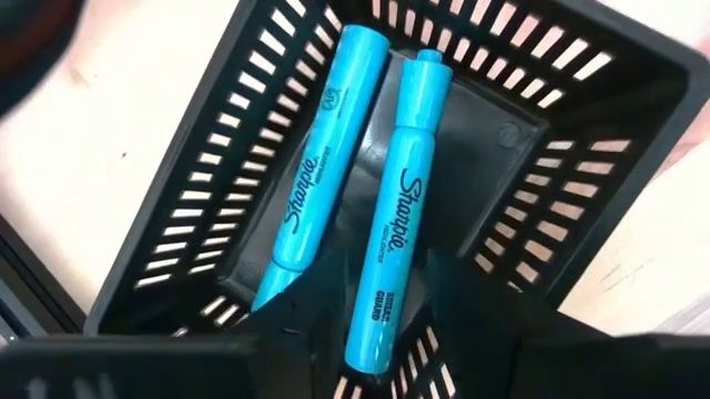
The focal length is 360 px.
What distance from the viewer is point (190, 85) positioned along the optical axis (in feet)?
0.52

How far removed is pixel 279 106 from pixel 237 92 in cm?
2.2

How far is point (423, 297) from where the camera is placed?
14.8cm

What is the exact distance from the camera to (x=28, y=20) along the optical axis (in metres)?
0.16

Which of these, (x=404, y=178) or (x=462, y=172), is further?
(x=462, y=172)

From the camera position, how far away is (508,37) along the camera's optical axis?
0.354ft

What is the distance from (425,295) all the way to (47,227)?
7.33 inches

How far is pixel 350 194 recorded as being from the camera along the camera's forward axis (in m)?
0.15

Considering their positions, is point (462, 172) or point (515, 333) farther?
point (462, 172)

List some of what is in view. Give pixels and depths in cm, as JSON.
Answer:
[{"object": "black slatted basket", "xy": [556, 122], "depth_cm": 13.1}]

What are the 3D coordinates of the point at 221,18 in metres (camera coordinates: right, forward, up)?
(-0.059, 0.155, 0.080)

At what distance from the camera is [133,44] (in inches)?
6.37

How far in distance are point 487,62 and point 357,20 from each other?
0.05 meters

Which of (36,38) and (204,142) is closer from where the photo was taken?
(204,142)

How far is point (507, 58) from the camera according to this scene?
0.382 feet

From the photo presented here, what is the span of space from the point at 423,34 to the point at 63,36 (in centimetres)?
16.6

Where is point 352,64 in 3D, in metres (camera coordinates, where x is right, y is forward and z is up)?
(-0.002, 0.127, 0.049)

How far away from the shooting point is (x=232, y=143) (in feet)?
0.40
